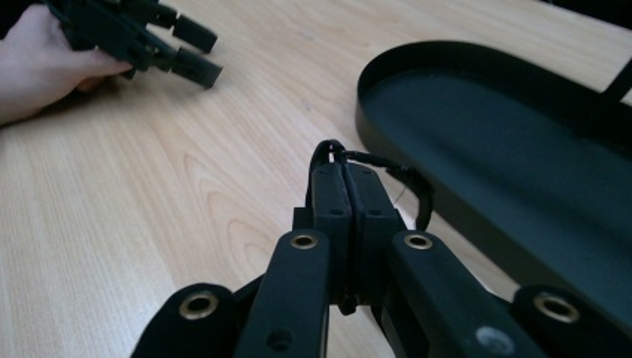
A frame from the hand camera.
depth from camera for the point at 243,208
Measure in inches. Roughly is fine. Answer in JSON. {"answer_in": 9}
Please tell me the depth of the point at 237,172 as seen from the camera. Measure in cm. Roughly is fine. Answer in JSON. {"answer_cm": 24}
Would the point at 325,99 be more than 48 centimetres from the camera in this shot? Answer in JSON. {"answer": false}
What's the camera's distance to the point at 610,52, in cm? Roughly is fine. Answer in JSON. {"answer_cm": 32}
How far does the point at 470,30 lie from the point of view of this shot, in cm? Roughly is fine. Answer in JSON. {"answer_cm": 36}
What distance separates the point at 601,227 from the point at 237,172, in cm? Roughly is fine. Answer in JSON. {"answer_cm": 24}
